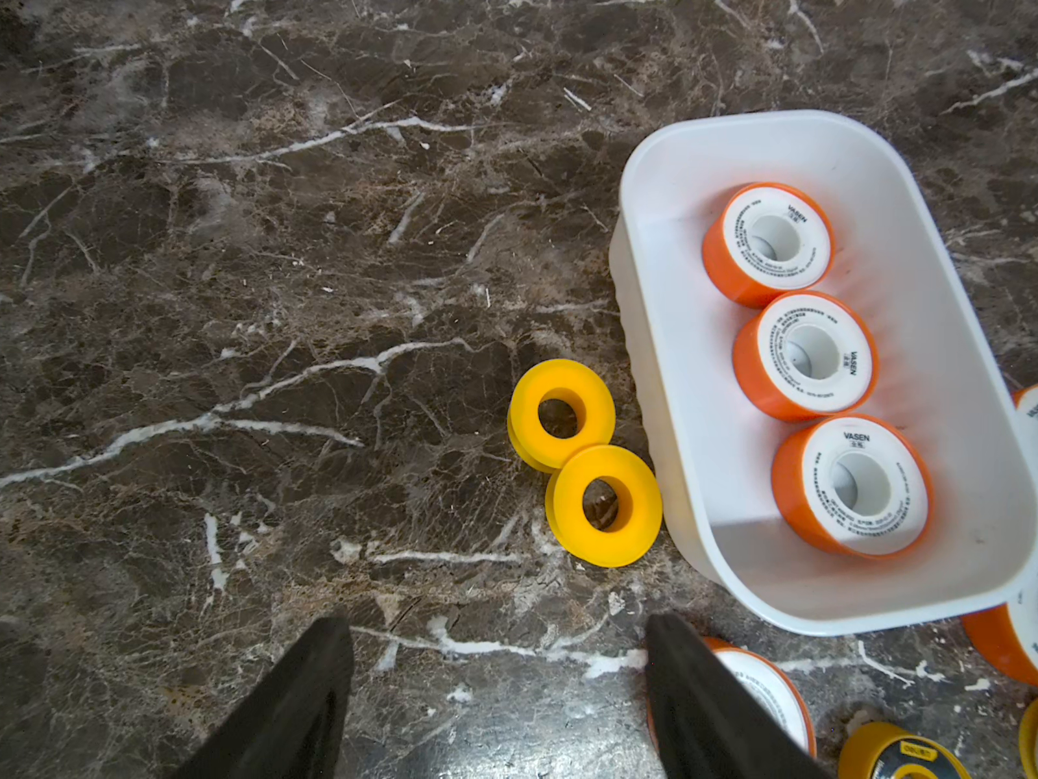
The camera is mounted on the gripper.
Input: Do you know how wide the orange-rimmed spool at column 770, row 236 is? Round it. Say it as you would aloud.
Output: eight centimetres
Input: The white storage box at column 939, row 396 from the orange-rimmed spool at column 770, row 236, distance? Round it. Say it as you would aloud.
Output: twelve centimetres
